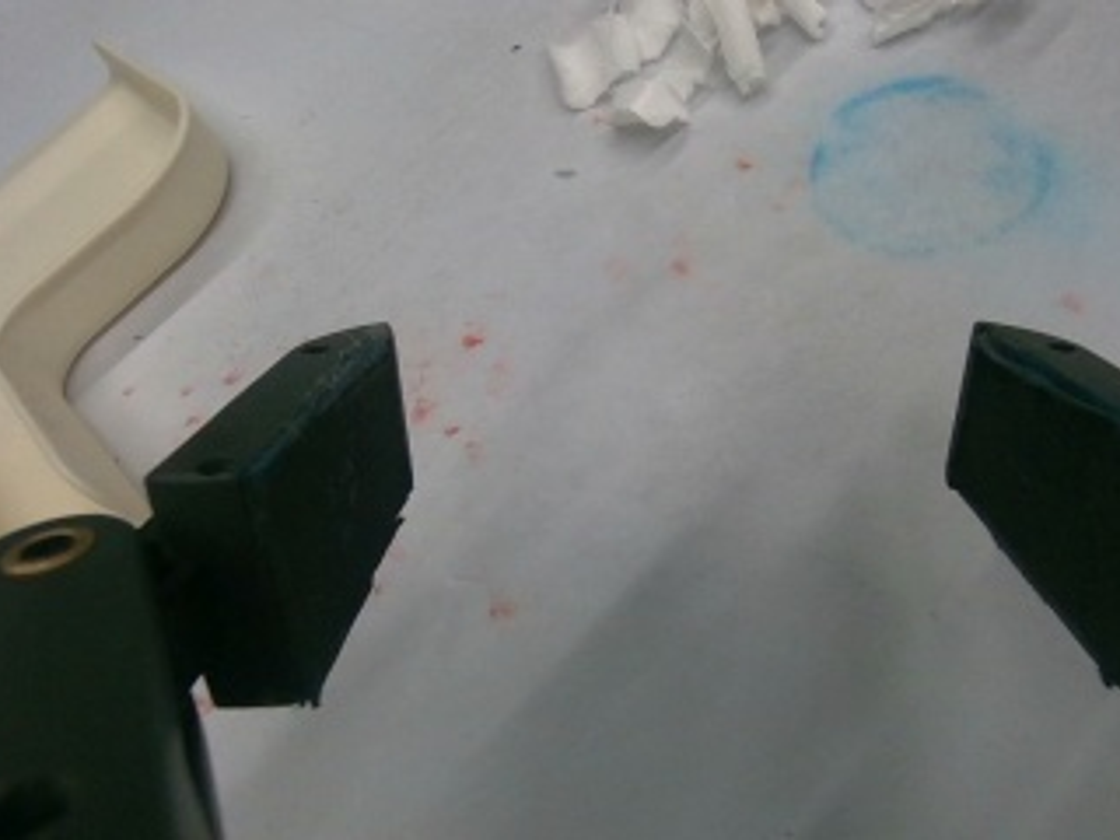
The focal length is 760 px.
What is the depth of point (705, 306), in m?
0.146
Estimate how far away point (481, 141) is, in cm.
18.8
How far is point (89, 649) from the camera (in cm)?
5.7
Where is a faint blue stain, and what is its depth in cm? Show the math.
Position in the image: (932, 169)
Opposite edges: (814, 188), (1044, 142)
Size in the image = sqrt((1044 - 814)^2 + (188 - 142)^2) = 235 px
Physical size ≈ 4.4 cm
Depth = focal length * physical size / size in the image = 760 * 4.4 / 235 = 14.2 cm
